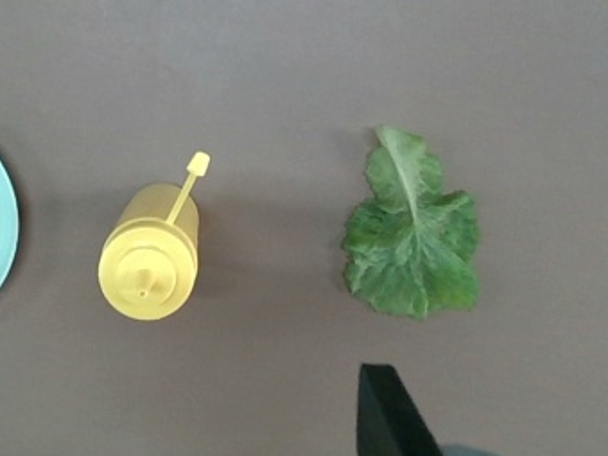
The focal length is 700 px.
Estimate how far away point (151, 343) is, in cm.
60.9
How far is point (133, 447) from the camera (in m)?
0.617
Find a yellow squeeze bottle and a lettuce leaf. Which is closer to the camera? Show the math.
Yellow squeeze bottle: at (149, 261), depth ~ 42.9 cm
Lettuce leaf: at (411, 237), depth ~ 57.3 cm
Compare the depths: 42.9 < 57.3
Closer to the camera: yellow squeeze bottle
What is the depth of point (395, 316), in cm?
60.3
